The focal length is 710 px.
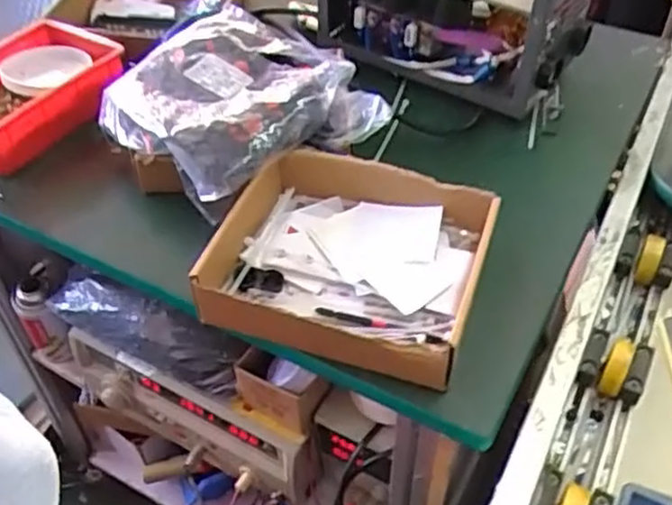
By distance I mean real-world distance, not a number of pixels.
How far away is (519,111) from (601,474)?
40.9cm

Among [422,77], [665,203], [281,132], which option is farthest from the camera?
[422,77]

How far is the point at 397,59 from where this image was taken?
83.5 centimetres

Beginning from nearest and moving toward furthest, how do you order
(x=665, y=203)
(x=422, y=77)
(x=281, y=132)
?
(x=281, y=132), (x=665, y=203), (x=422, y=77)

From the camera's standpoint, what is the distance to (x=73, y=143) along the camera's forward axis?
0.750 metres

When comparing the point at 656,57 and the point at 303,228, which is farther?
the point at 656,57

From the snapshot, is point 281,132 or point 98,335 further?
point 98,335

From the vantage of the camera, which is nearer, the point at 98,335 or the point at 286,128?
the point at 286,128

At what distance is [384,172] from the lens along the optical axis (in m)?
0.645

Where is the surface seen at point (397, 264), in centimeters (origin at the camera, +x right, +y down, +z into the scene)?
(5.3, 1.0, 60.7)

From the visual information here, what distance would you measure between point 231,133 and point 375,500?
0.473m

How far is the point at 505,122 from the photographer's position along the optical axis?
78.5 centimetres

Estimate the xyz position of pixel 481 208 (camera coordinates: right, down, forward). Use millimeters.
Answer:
(130, -39, 630)

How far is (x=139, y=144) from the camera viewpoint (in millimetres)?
659

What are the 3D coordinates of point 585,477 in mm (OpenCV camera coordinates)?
(199, 179, 563)

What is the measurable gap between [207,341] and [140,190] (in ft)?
0.601

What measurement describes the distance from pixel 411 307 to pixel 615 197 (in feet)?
0.854

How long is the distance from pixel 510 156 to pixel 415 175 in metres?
0.172

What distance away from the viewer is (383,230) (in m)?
0.645

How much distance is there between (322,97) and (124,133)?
192 millimetres

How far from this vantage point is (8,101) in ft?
2.452

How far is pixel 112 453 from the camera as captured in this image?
122.0 centimetres

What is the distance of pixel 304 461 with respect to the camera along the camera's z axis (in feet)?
2.684
